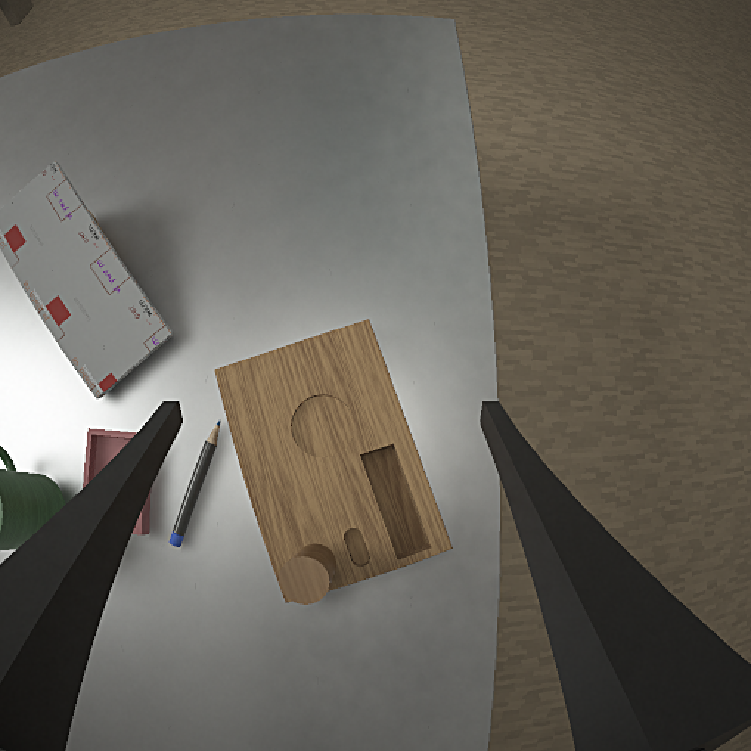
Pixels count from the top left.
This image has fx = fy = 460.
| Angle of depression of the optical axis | 76 degrees |
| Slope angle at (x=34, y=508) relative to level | 90 degrees |
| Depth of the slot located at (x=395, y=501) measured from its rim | 1.0 inches |
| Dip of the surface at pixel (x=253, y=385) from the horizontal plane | 0 degrees |
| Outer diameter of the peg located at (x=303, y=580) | 1.2 inches |
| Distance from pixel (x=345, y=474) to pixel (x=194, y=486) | 5.1 inches |
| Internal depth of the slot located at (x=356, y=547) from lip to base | 0.4 inches |
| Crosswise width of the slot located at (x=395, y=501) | 1.1 inches |
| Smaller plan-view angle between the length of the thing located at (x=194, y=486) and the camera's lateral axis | 71 degrees |
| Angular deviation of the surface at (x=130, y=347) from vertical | 68 degrees |
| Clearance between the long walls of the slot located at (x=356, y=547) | 0.6 inches |
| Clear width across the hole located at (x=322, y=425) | 2.0 inches |
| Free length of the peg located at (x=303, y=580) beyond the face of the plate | 2.6 inches |
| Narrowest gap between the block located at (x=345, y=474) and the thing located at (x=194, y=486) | 0.4 inches |
